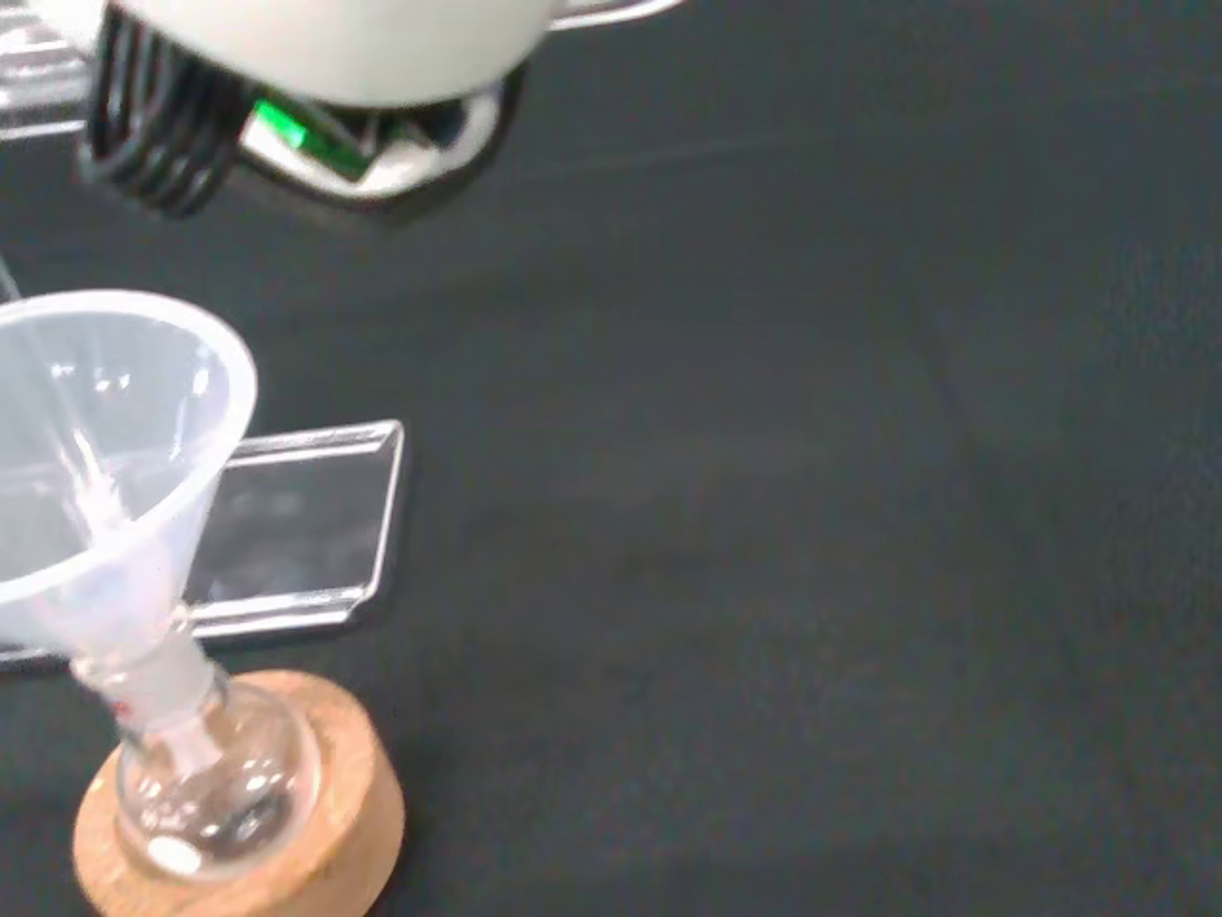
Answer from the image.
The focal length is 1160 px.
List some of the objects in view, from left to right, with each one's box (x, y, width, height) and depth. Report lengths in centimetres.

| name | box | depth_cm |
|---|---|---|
| clear plastic funnel | [0, 290, 256, 371] | 23.6 |
| clear plastic tray | [0, 420, 409, 252] | 41.0 |
| round-bottom glass flask | [73, 623, 248, 258] | 27.6 |

